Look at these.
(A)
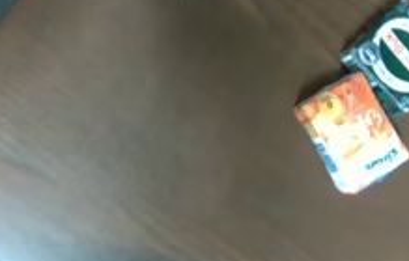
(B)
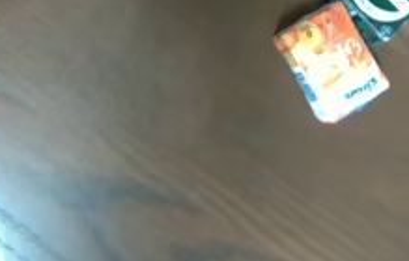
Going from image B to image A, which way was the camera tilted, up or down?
Up
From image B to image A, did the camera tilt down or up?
Up
